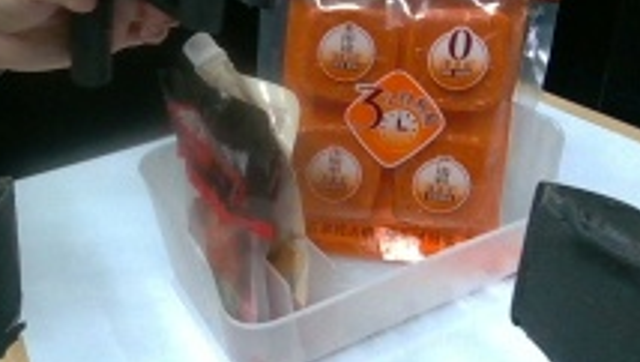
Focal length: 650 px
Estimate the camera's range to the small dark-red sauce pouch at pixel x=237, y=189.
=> Maybe 12.9 in.
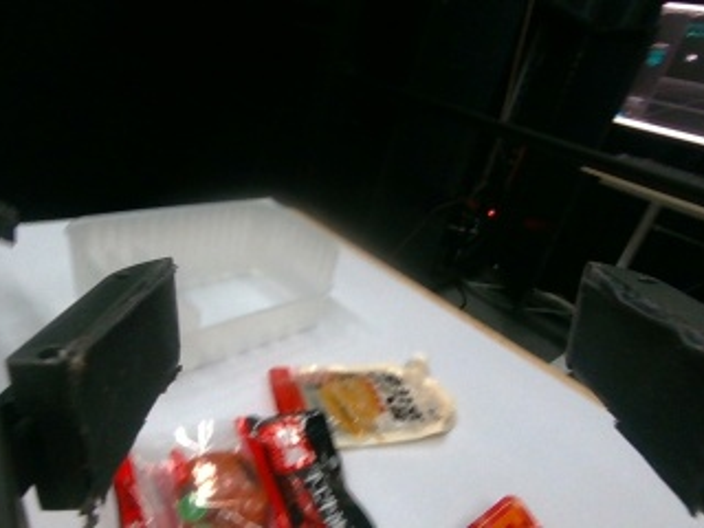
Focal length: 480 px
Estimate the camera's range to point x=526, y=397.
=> Maybe 19.7 in.
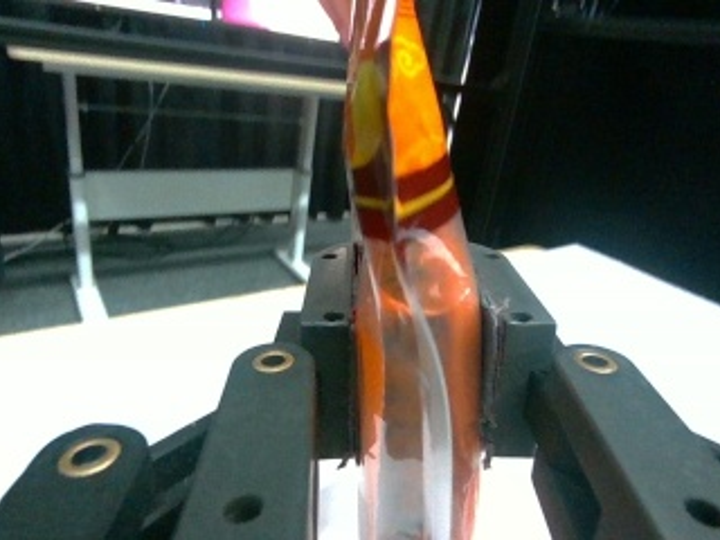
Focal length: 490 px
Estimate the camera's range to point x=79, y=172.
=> Maybe 54.4 in.
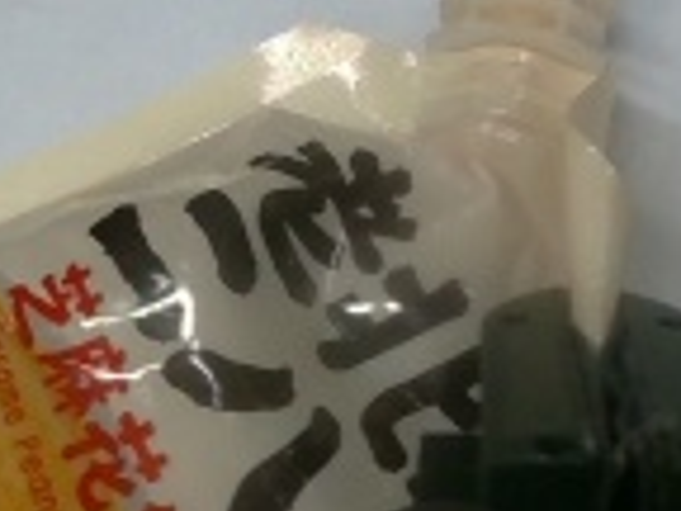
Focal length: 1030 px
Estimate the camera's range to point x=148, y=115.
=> Maybe 5.6 in.
